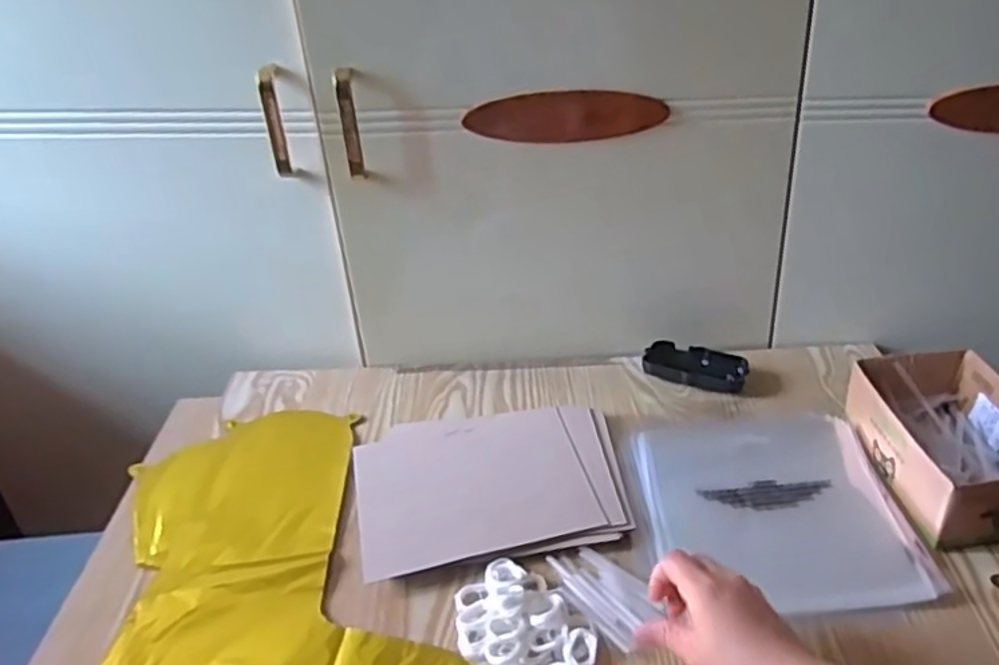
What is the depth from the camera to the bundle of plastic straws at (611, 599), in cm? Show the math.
Edges: (546, 557), (636, 646)
Real size across the line of sight ≈ 9.7 cm
Size in pixels = √((636 - 546)² + (646 - 557)²) = 127 px
Focal length ≈ 780 px
Depth = focal length × real size / size in pixels = 780 × 9.7 / 127 = 59.6 cm
